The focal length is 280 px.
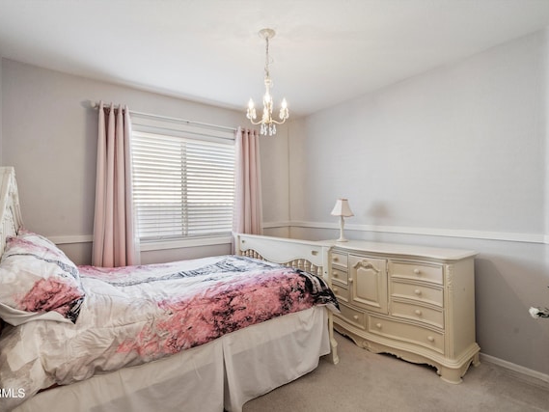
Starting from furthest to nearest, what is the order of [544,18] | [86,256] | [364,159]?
[364,159], [86,256], [544,18]

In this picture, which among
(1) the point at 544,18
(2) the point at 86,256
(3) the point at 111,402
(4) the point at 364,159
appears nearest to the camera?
(3) the point at 111,402

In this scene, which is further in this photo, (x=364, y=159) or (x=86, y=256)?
(x=364, y=159)

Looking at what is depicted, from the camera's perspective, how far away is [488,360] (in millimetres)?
2363

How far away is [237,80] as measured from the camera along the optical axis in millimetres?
2813

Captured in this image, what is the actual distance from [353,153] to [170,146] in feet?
6.96

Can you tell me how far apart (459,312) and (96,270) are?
2903 mm

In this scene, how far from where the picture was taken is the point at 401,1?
1.78 meters

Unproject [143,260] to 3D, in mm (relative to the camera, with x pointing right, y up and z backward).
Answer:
(-1387, -570, -2939)

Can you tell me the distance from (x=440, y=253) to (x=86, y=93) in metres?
3.45

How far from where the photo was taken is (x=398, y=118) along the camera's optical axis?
2955 mm

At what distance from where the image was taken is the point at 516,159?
2252 millimetres

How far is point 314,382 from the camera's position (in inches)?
81.0

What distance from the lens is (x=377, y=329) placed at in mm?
2496

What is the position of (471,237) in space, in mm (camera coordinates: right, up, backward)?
(1677, -272, -2484)

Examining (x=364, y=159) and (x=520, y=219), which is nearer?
(x=520, y=219)

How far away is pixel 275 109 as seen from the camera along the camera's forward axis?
371 cm

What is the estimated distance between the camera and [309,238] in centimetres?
396

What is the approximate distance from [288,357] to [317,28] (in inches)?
92.7

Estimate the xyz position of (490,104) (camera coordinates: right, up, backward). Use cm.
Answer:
(176, 82, -237)

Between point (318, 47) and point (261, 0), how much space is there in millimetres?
685

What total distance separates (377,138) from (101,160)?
9.24 ft

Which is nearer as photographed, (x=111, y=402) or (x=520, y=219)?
(x=111, y=402)
